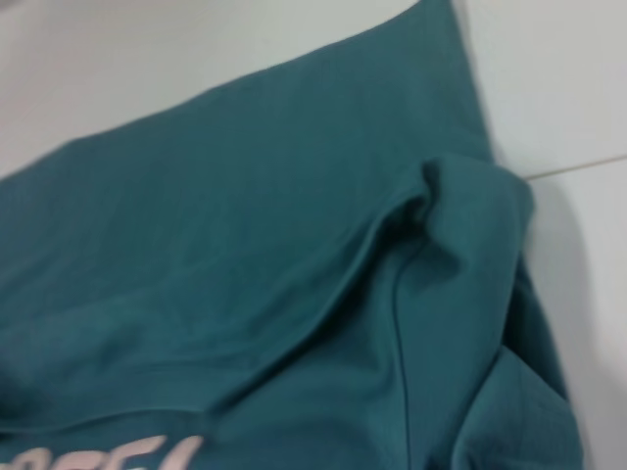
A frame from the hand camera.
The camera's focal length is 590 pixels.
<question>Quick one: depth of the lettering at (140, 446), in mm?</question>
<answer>302 mm.</answer>
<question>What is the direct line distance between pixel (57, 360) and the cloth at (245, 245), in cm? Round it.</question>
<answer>14 cm.</answer>
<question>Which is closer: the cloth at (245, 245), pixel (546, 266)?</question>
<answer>Pixel (546, 266).</answer>
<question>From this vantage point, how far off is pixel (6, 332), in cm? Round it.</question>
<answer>43 cm.</answer>
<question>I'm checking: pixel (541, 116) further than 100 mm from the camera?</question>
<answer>Yep.</answer>
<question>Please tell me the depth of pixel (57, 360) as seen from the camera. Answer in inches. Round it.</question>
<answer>15 in.</answer>
